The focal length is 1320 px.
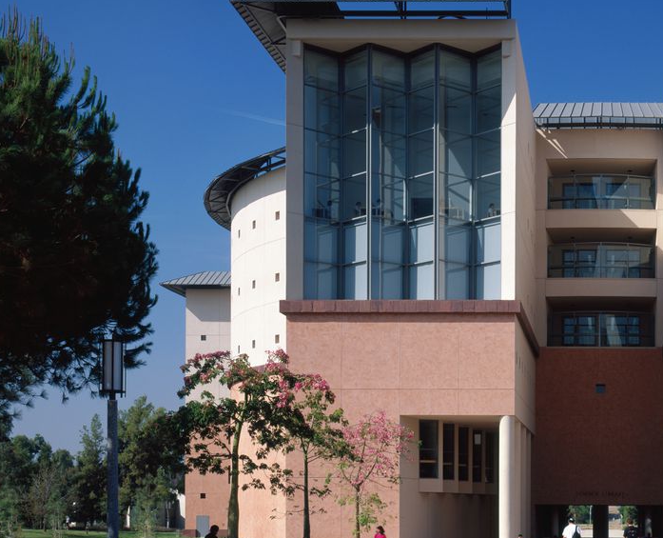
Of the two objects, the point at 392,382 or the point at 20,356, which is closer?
the point at 20,356

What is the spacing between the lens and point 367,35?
4695cm

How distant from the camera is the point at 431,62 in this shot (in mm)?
47284

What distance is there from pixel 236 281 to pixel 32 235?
147 ft

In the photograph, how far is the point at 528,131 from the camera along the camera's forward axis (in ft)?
180

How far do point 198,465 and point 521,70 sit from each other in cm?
1886

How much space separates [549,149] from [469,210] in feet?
52.9

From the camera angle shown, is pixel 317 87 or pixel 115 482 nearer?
pixel 115 482

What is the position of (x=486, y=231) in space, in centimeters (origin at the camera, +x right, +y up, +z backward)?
(553, 131, -4685)

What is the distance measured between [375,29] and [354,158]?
4721mm

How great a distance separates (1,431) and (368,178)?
1519 cm

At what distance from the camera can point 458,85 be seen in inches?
1864

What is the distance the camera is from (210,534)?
35.4 meters

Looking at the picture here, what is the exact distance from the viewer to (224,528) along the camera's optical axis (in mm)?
79768

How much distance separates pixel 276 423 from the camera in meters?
41.4

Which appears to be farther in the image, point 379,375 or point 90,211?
point 379,375

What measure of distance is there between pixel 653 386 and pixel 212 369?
25594 mm

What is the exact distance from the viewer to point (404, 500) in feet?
154

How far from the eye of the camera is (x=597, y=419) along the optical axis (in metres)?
60.4

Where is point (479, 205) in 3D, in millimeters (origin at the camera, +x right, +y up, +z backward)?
(5321, 2277, -47073)

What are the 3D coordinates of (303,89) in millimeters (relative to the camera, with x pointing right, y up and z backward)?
(-997, 6472, -47382)
